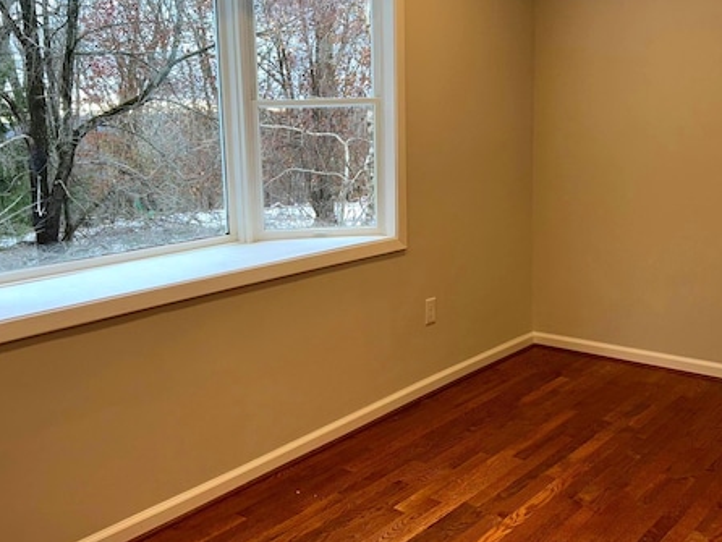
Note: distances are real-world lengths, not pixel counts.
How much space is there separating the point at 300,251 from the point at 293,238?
286 millimetres

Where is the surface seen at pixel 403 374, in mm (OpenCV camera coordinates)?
(188, 451, 3229)

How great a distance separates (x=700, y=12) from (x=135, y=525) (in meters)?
3.08

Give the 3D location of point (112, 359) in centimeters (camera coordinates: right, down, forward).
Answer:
(-74, 26, 218)

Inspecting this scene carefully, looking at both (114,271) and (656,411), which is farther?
(656,411)

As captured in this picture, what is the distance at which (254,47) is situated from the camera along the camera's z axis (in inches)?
114

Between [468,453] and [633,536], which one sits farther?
[468,453]

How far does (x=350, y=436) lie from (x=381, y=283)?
2.05 ft

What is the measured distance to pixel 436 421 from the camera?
309 cm

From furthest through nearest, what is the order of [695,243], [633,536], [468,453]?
1. [695,243]
2. [468,453]
3. [633,536]

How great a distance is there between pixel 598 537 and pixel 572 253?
6.09 ft

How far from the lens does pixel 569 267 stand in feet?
12.6

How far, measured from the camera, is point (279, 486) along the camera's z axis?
102 inches

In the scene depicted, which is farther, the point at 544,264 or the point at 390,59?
the point at 544,264

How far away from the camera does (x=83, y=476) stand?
7.08 ft

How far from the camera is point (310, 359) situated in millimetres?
2798

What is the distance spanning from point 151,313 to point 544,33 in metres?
2.52

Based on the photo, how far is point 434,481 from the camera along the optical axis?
2.60 meters

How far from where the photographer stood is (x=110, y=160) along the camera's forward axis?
2.61 metres

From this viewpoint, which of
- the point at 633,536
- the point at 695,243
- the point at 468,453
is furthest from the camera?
the point at 695,243

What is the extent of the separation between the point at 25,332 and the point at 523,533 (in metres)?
1.57

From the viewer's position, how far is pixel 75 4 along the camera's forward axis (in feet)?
8.01

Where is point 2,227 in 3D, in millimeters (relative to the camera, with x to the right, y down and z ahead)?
(-1159, -142, 2357)
